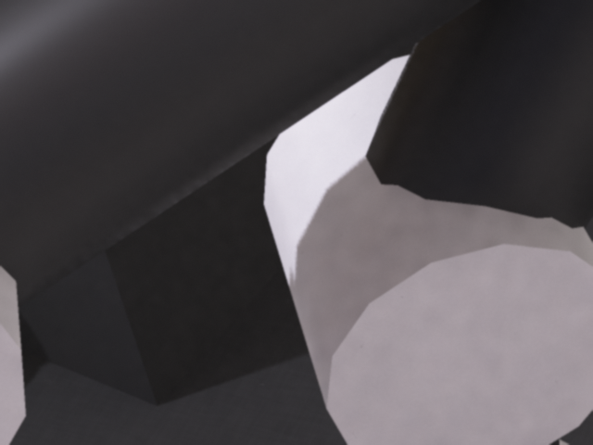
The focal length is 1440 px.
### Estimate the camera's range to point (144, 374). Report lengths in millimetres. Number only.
719

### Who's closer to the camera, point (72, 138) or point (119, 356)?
point (72, 138)

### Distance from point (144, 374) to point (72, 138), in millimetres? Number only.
378

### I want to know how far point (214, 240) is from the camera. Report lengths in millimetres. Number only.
737

